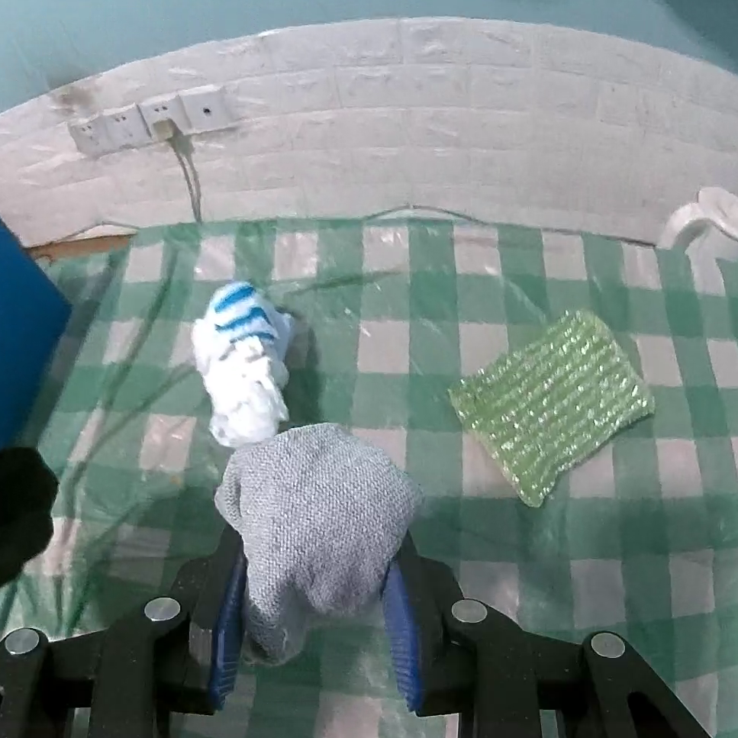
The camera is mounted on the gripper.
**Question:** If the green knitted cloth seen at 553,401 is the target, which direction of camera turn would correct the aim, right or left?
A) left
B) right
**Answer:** B)

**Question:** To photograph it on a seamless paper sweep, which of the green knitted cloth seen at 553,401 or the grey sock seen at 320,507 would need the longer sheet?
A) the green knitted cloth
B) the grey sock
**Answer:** A)

